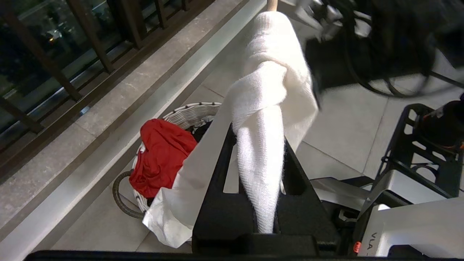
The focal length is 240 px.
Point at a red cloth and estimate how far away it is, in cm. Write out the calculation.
Pixel: (161, 156)
Opposite edges: (137, 190), (175, 124)
Apparent size = sqrt((175 - 137)**2 + (190 - 124)**2) = 76 px
Real size ~ 19.6 cm
Depth = focal length * real size / apparent size = 240 * 19.6 / 76 = 61.9 cm
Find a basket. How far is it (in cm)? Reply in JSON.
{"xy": [188, 112], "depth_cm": 72.5}
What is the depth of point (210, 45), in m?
1.048
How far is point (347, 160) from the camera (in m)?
1.044
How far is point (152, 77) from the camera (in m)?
0.823
